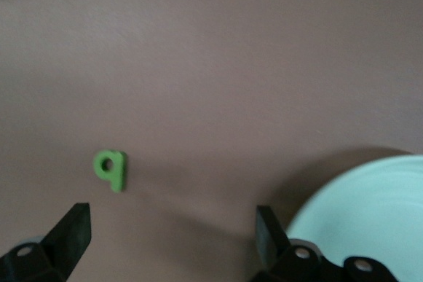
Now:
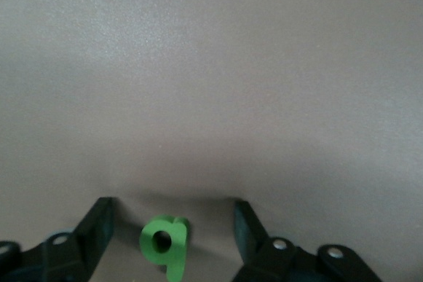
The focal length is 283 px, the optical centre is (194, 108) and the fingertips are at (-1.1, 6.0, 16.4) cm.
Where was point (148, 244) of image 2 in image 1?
[98, 165]
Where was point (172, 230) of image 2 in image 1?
[113, 157]
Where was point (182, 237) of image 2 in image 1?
[120, 161]
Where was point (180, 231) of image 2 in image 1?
[119, 158]
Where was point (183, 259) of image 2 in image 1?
[121, 176]
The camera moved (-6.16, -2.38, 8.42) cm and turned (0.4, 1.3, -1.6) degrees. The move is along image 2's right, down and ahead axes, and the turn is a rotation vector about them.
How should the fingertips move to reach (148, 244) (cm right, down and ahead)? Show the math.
In image 1: (98, 165)
Lens distortion: small
Without the rotation = (98, 165) rotated by (-0.4, -1.3, 1.6) degrees = (89, 165)
Parallax in y = 165 − 244 = -79 px
Pixels from centre = 165 − 108 = 57 px
Depth = (focal length × move down − pixels from centre × move ahead) / parallax = (283 × (-2.38) − 57 × 8.42) / (-79) = (-673.54 − 479.94) / (-79) = -1153.48 / (-79) = 14.6 cm
Right of the camera = (x − centre x) × depth / focal length = (148 − 194) × 14.6 / 283 = -2.4 cm
Down from the camera = (y − centre y) × depth / focal length = (244 − 108) × 14.6 / 283 = 7.0 cm
Offset = (right, down, depth) − fingertips = (-2.4, 7.0, 14.6) − (-1.1, 6.0, 16.4) = (-1.3, 1.0, -1.8) cm
Would the fingertips close on that exact spot? yes
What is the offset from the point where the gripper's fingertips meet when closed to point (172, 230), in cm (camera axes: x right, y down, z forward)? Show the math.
In image 1: (113, 157)
Lens distortion: small
Without the rotation = (113, 157) rotated by (-0.4, -1.3, 1.6) degrees = (105, 157)
Parallax in y = 157 − 230 = -73 px
Pixels from centre = 157 − 108 = 49 px
Depth = (focal length × move down − pixels from centre × move ahead) / parallax = (283 × (-2.38) − 49 × 8.42) / (-73) = (-673.54 − 412.58) / (-73) = -1086.12 / (-73) = 14.9 cm
Right of the camera = (x − centre x) × depth / focal length = (172 − 194) × 14.9 / 283 = -1.2 cm
Down from the camera = (y − centre y) × depth / focal length = (230 − 108) × 14.9 / 283 = 6.4 cm
Offset = (right, down, depth) − fingertips = (-1.2, 6.4, 14.9) − (-1.1, 6.0, 16.4) = (-0.1, 0.4, -1.5) cm
Would the fingertips close on that exact spot? yes
